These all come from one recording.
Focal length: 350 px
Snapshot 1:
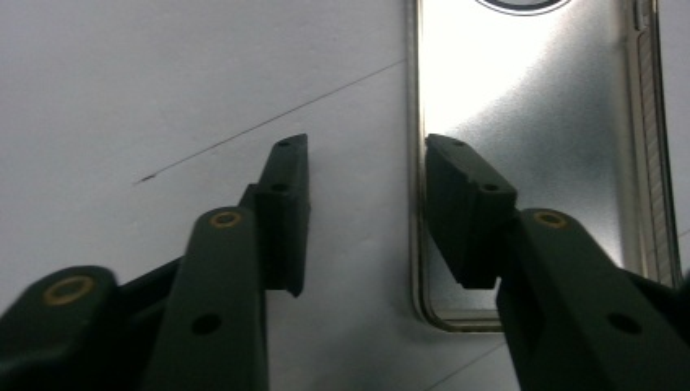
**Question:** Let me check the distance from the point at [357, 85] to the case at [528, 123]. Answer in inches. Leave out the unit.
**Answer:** 2.3

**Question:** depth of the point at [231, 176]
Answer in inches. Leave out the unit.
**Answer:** 4.2

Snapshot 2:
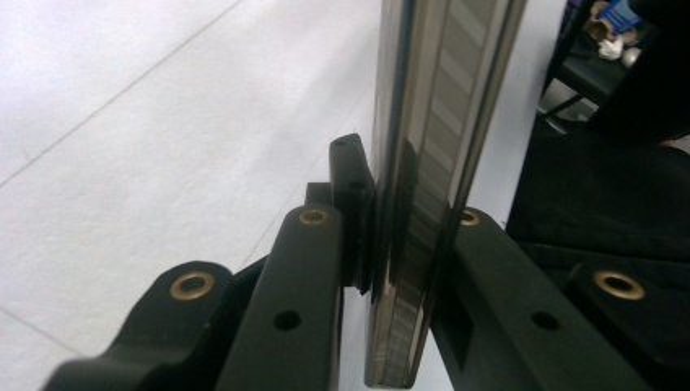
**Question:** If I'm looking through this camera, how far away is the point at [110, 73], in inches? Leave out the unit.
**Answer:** 6.5

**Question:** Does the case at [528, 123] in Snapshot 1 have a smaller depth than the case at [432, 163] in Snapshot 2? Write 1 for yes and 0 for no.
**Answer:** 0

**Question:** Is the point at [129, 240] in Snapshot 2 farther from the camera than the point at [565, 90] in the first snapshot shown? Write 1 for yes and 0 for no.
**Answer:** 1

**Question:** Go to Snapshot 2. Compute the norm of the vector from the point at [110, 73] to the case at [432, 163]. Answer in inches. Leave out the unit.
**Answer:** 6.8

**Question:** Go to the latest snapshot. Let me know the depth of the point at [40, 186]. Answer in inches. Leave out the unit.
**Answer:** 5.4

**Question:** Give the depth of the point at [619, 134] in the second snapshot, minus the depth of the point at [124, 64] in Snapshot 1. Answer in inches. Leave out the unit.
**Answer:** 9.0

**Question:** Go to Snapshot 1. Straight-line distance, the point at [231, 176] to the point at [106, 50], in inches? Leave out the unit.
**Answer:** 2.2

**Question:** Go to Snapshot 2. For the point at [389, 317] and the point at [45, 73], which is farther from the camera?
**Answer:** point at [45, 73]

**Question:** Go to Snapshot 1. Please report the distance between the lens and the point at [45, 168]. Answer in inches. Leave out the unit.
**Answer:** 4.0

